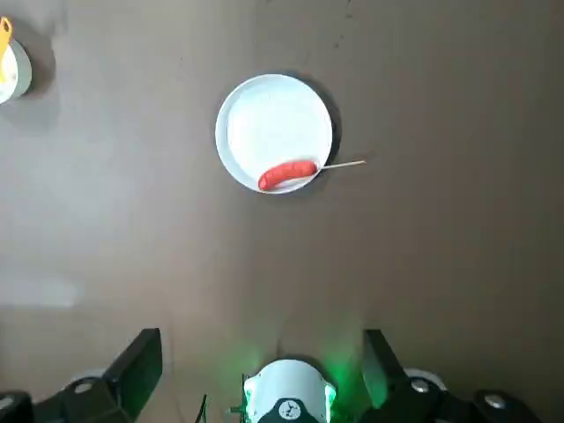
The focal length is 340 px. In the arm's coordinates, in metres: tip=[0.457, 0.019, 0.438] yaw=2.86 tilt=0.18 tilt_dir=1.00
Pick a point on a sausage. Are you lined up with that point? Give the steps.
Sausage: pixel (288, 171)
Spot straight below the gripper: (291, 175)
Gap right in the picture ≈ -0.004 m
Gap up in the picture ≈ 0.006 m
Picture right, in the arm's axes = (cos(yaw), sin(yaw)) = (cos(2.86), sin(2.86)) = (-0.961, 0.278)
Picture up, in the arm's axes = (-sin(yaw), cos(yaw)) = (-0.278, -0.961)
Move = gap right · picture right + gap up · picture up = -0.004 · (-0.961, 0.278) + 0.006 · (-0.278, -0.961) = (0.002, -0.007) m
Target = tip + move = (0.457, 0.019) + (0.002, -0.007) = (0.459, 0.012) m
Length of the move = √(0.002² + (-0.007)²) = 0.007 m
Lined up (within 0.02 m)? 0.007 < 0.02, so yes
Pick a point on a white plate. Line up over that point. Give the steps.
White plate: pixel (273, 122)
Spot straight below the gripper: (291, 175)
Gap right in the picture ≈ -0.028 m
Gap up in the picture ≈ 0.080 m
Picture right, in the arm's axes = (cos(yaw), sin(yaw)) = (cos(2.86), sin(2.86)) = (-0.961, 0.278)
Picture up, in the arm's axes = (-sin(yaw), cos(yaw)) = (-0.278, -0.961)
Move = gap right · picture right + gap up · picture up = -0.028 · (-0.961, 0.278) + 0.080 · (-0.278, -0.961) = (0.005, -0.085) m
Target = tip + move = (0.457, 0.019) + (0.005, -0.085) = (0.462, -0.066) m
Length of the move = √(0.005² + (-0.085)²) = 0.085 m
Lined up to begin with (within 0.02 m)? 0.085 ≥ 0.02, so no
